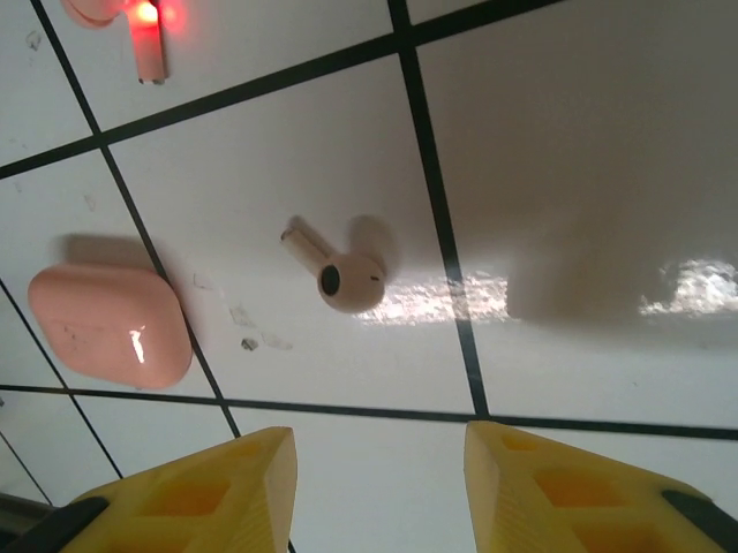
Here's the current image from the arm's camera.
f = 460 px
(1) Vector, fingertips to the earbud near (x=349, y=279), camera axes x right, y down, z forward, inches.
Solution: -0.3, -1.4, 0.7
